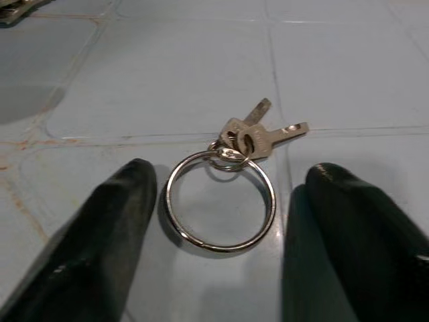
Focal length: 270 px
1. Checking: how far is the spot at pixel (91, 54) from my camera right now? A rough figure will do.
15 cm
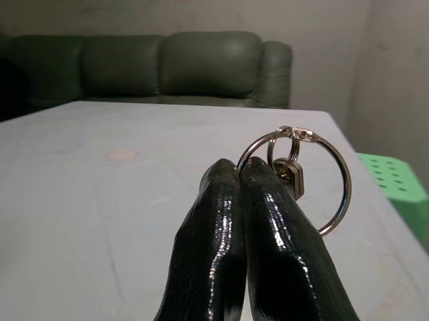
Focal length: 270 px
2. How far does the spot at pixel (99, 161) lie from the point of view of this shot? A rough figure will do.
42 cm
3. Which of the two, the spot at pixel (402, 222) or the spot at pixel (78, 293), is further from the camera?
the spot at pixel (402, 222)
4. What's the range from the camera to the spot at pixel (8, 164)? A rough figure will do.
41 cm
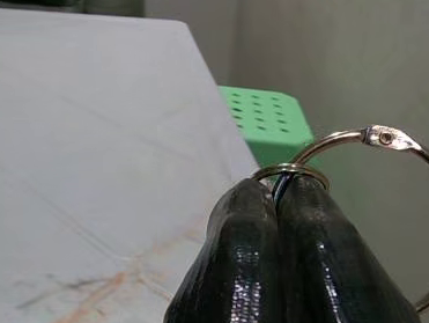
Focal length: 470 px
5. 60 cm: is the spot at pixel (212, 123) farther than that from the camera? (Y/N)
N
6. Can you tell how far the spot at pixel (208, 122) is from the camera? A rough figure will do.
44 cm
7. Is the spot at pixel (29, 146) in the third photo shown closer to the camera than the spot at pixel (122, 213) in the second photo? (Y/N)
N
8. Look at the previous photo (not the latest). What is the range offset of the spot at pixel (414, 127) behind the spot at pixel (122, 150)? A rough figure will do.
36 cm
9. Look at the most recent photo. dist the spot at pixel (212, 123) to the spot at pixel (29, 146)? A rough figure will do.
16 cm
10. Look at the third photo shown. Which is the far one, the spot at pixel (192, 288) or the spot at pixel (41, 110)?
the spot at pixel (41, 110)
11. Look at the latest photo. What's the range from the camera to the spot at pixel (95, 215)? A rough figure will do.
29 cm
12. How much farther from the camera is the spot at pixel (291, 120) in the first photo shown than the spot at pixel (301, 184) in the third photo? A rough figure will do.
4 cm
